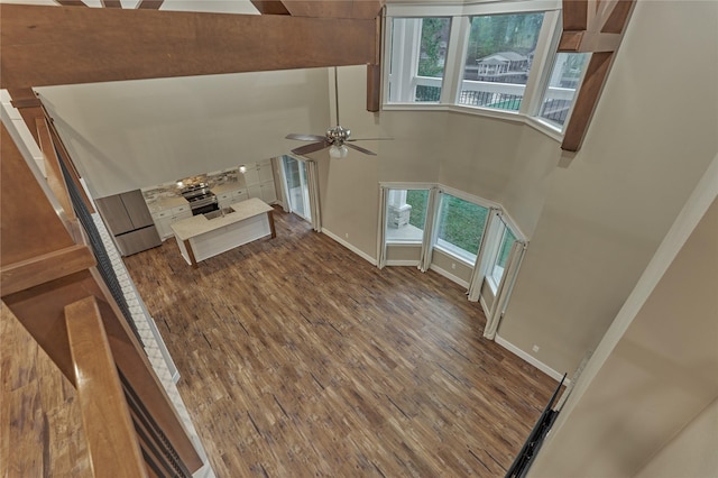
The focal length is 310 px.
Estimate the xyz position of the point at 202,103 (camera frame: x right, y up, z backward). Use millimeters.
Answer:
(-2442, 2109, -4789)

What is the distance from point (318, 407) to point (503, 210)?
3825 millimetres

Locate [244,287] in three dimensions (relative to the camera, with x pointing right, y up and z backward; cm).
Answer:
(-228, -97, -608)

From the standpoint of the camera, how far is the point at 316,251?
7145 mm

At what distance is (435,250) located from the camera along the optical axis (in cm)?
621

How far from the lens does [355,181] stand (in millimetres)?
6168

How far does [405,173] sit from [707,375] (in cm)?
467

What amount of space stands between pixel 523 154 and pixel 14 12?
14.8 ft

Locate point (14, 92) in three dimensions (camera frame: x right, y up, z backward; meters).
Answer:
(-3.07, 1.30, -2.73)

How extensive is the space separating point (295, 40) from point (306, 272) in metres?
5.01

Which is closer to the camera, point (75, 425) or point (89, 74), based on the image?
point (89, 74)

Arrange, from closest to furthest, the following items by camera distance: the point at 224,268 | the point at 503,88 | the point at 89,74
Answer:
the point at 89,74 → the point at 503,88 → the point at 224,268

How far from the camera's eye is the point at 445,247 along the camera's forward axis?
6.14 m

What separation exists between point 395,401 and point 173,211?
6892 mm

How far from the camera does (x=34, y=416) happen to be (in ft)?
7.23

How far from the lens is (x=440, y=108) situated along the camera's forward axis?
188 inches

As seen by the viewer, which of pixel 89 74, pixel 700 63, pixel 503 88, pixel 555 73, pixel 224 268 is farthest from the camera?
pixel 224 268

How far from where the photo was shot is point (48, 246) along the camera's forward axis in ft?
2.64

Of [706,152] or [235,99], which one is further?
[235,99]

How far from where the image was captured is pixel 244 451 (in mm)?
3605

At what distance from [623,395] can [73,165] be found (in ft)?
17.9

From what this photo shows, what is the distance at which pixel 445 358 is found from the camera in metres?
4.64
